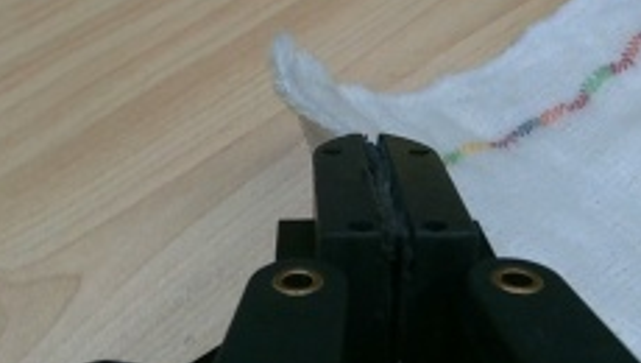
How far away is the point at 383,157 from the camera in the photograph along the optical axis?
0.124m

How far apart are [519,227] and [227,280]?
0.268 feet

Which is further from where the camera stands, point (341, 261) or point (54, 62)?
point (54, 62)

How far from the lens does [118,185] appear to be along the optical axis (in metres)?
0.174

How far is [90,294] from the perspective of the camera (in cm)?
15.8

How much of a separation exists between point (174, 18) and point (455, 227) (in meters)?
0.150

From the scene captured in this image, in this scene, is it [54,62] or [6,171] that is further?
[54,62]

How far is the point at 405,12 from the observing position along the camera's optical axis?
0.208 metres

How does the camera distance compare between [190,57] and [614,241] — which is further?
[190,57]

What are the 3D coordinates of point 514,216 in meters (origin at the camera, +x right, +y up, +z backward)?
(0.055, -0.010, -0.169)

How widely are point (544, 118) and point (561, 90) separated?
13 mm

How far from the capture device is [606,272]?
0.160 m

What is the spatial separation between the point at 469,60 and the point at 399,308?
0.129 m

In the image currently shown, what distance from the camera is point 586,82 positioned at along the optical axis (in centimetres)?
19.3

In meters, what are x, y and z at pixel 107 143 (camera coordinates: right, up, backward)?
(-0.063, 0.011, -0.181)

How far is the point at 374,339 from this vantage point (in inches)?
3.48

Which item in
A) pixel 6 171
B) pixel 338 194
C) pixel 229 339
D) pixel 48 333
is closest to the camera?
pixel 229 339

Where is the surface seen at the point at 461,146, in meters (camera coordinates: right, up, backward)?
(0.042, 0.010, -0.181)

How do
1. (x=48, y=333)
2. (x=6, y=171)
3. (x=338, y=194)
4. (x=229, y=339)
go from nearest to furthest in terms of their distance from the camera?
(x=229, y=339) < (x=338, y=194) < (x=48, y=333) < (x=6, y=171)

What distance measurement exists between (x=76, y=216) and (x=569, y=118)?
0.149 meters

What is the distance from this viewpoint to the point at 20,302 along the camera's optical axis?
0.156 metres

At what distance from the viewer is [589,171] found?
17.6 cm

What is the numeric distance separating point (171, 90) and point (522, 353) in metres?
0.151
